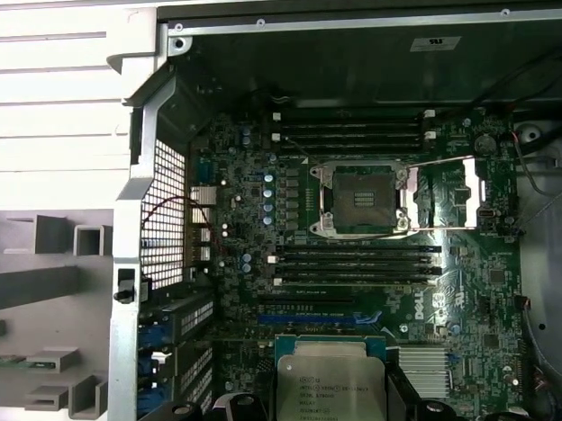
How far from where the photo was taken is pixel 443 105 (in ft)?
1.11

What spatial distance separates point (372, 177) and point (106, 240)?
0.26 metres

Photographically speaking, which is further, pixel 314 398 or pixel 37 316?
pixel 37 316

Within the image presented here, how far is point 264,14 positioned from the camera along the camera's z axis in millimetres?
208

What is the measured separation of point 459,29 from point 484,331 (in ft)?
0.84

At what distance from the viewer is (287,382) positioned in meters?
0.13

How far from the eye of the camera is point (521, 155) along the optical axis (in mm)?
343

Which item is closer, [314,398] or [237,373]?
[314,398]

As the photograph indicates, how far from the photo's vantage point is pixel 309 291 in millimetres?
337

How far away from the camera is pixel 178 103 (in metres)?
0.25

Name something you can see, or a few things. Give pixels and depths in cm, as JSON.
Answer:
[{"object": "cpu", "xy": [331, 382], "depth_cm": 13.1}]

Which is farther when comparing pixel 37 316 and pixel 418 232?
pixel 37 316

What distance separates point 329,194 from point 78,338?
11.74 inches

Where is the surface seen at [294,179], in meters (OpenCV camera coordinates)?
(0.013, -0.030, 0.343)

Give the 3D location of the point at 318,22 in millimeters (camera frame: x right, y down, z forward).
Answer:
(22, -109, 206)

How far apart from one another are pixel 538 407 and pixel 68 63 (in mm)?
587

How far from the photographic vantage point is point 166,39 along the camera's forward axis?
21.4cm

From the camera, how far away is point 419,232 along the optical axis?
0.33m
